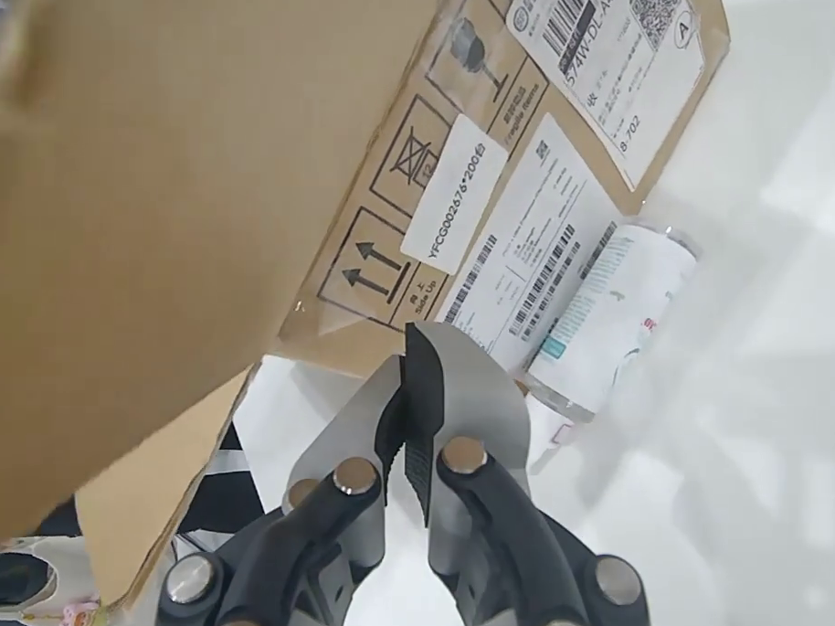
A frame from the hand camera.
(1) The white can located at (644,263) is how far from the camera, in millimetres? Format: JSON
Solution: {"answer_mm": 205}
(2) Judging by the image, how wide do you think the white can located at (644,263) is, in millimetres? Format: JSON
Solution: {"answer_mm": 39}
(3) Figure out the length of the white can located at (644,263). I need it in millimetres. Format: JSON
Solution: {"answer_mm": 104}
